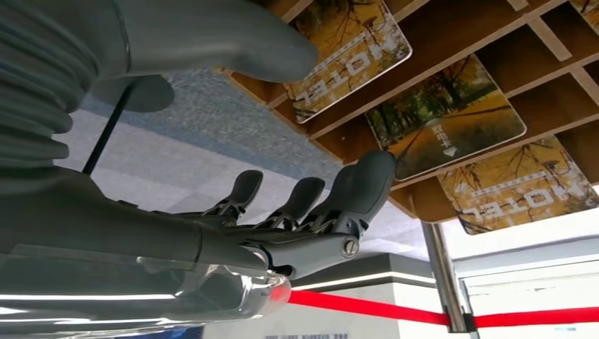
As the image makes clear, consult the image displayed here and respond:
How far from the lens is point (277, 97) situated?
5.40 inches
